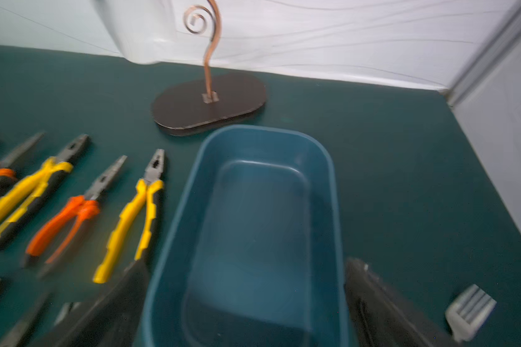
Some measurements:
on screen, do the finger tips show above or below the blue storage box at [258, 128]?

In the photo, the finger tips are below the blue storage box at [258, 128].

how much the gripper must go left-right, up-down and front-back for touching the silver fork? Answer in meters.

Roughly 0.245 m to the right, 0.153 m down and 0.073 m forward.

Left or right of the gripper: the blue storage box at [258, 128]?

Looks like right.

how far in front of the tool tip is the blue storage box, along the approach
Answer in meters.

Around 0.228 m forward.

